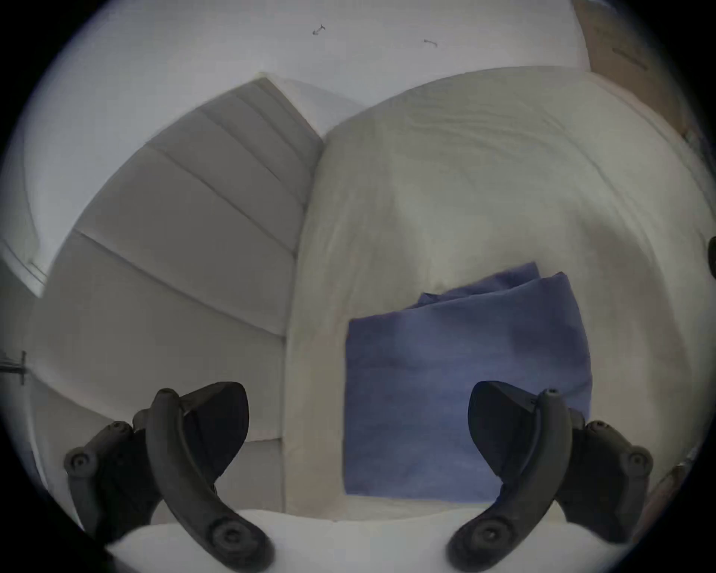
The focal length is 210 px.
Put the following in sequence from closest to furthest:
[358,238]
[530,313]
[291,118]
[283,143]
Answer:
1. [530,313]
2. [358,238]
3. [283,143]
4. [291,118]

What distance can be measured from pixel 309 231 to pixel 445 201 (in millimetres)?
269

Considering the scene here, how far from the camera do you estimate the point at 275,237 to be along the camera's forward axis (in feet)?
1.132

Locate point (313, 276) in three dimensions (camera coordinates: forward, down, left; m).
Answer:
(0.346, -0.018, 0.075)

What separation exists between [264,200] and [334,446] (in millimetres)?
399

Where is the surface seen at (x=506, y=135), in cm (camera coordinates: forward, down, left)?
(24.1, -26.2, -25.5)

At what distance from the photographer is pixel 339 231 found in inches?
14.10

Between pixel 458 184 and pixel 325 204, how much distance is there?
0.275 meters

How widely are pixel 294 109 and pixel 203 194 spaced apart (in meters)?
0.614

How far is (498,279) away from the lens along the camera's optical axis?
0.600 ft

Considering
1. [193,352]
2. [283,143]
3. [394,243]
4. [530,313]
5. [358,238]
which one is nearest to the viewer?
[530,313]

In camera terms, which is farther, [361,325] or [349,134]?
[349,134]

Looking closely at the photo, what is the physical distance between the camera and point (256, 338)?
26.6 centimetres

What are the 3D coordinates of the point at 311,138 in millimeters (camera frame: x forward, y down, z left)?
(598, -511, 159)

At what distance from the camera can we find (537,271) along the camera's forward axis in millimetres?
162

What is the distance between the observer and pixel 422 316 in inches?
8.13

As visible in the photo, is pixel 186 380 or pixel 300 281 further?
pixel 300 281

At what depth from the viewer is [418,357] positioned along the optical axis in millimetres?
197

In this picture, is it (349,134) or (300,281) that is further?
(349,134)

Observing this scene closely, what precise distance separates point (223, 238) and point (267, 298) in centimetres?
11.2

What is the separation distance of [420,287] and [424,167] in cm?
22.2

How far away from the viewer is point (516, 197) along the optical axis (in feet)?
0.660

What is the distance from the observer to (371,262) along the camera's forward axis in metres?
0.288
